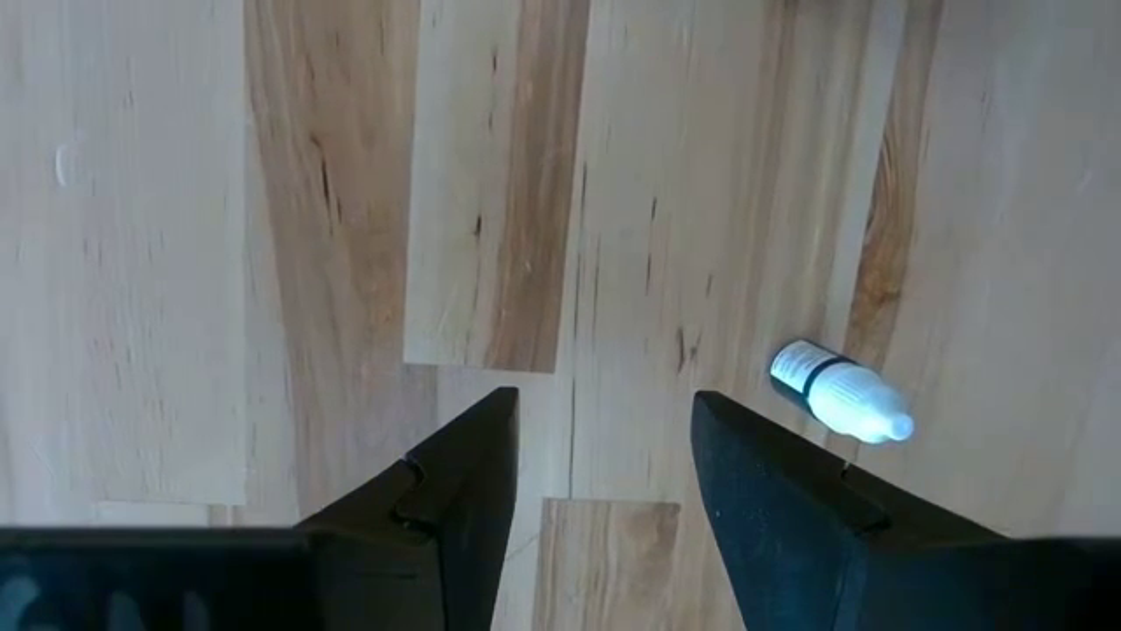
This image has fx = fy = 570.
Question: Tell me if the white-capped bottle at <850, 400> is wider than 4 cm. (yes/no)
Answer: No.

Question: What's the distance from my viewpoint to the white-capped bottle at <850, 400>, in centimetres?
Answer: 13.9

